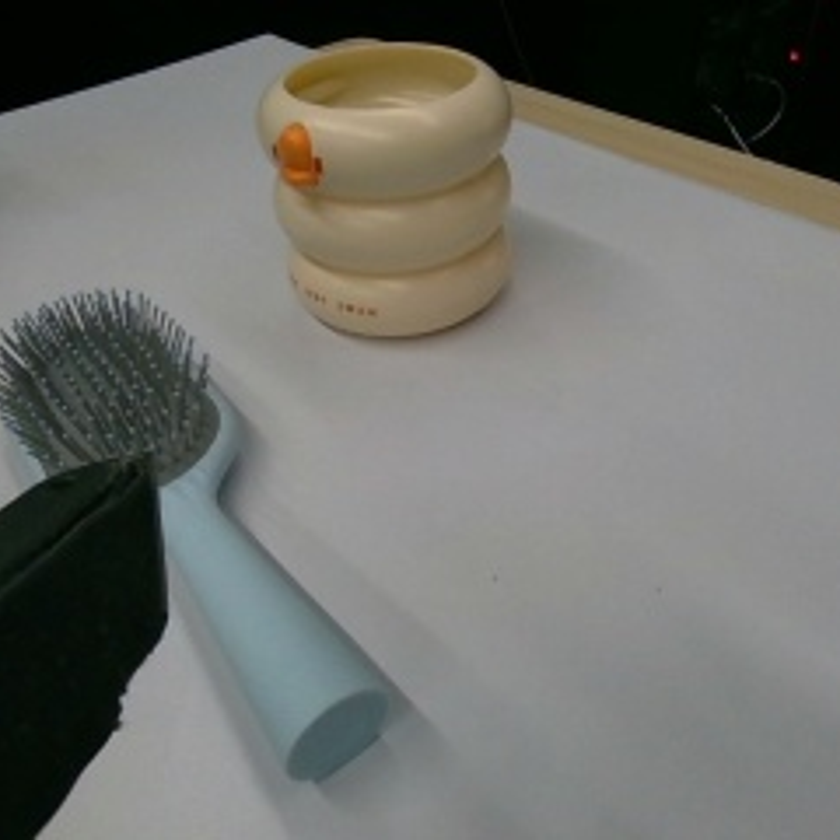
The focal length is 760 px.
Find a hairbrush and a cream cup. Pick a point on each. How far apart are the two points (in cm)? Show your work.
Hairbrush: pixel (96, 376), depth: about 28.7 cm
Cream cup: pixel (383, 117), depth: about 27.4 cm
Difference across the image: about 14.4 cm
Depth difference = 28.7 - 27.4 = 1.3 cm
Total distance = sqrt(difference across the image^2 + depth difference^2) = sqrt(14.4^2 + 1.3^2) = 14.5 cm
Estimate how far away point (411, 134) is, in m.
0.276
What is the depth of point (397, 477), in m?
0.277
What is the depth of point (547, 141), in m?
0.485
